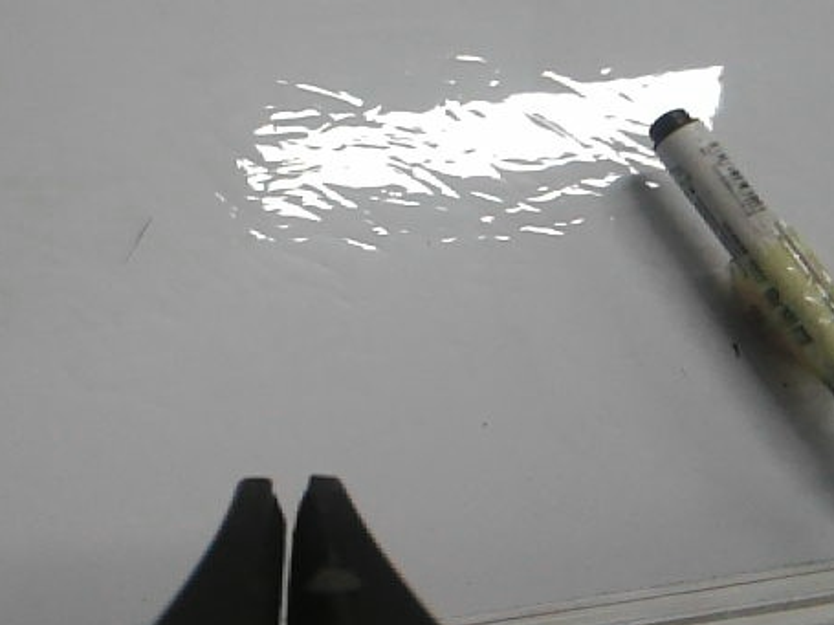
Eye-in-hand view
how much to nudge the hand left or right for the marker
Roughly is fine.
About 142 mm to the right, I think.
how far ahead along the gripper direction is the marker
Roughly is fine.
146 mm from the fingertips.
